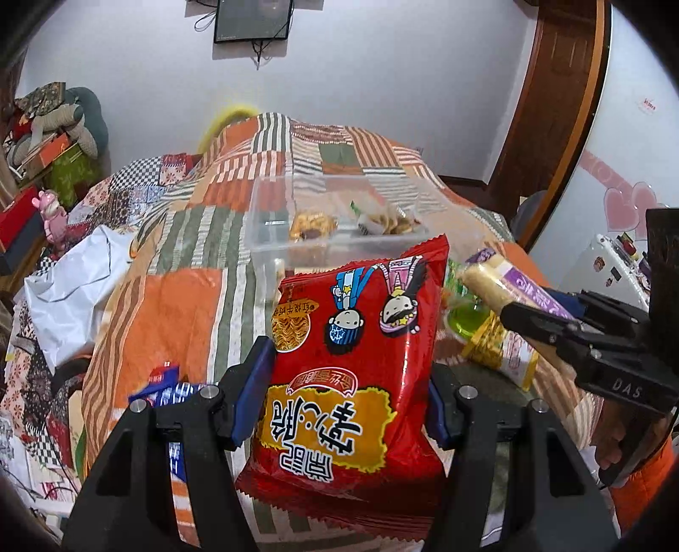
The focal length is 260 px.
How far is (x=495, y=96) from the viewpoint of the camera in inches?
58.46

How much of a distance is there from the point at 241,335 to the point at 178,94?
1.535 meters

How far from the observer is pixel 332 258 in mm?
241

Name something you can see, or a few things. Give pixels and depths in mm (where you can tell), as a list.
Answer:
- clear plastic box (339,221)
- red noodle packet (356,353): 89 mm
- quilt (169,306): 250 mm

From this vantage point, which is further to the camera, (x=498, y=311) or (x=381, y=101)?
(x=381, y=101)

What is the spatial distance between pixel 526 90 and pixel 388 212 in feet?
7.536

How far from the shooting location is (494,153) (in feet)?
6.229

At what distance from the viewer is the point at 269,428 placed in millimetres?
85

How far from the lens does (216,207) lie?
0.359 m

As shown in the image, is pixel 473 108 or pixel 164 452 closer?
pixel 164 452

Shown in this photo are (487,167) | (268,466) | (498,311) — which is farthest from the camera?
(487,167)

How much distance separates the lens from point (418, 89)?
1383 mm

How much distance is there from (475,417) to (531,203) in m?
1.949

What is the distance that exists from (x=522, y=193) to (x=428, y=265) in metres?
2.287

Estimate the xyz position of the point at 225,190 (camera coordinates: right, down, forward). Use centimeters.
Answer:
(-23.2, -17.0, 47.5)

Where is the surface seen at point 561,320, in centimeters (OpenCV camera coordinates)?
(12.7, 2.6, 10.8)

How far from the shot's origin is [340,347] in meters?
0.093

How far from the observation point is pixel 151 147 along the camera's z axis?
1128mm
